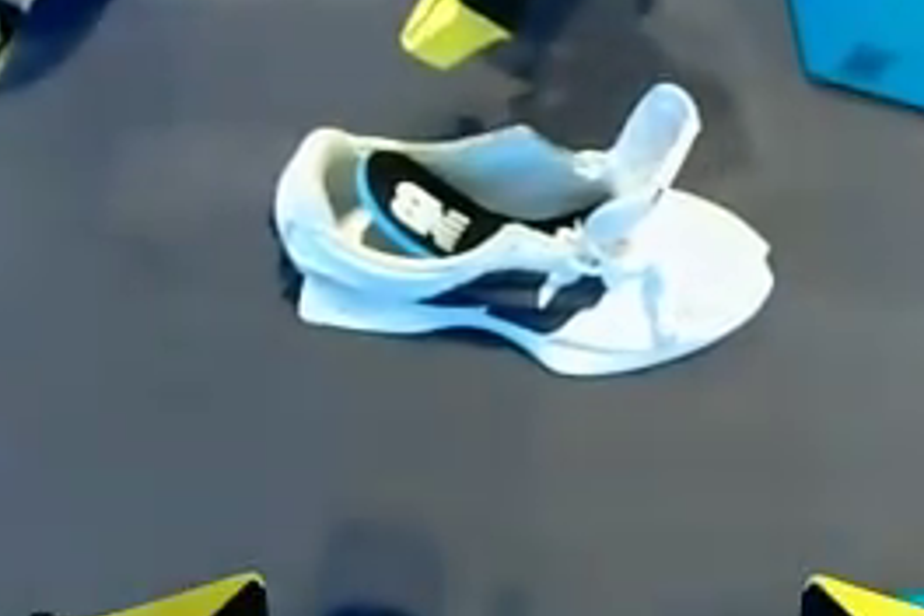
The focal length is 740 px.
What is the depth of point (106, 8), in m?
0.465
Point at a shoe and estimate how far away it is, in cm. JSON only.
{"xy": [554, 250], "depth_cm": 36.2}
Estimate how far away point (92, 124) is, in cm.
43.4
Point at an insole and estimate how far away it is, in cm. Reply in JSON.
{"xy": [425, 211], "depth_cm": 37.5}
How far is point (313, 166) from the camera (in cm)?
33.4
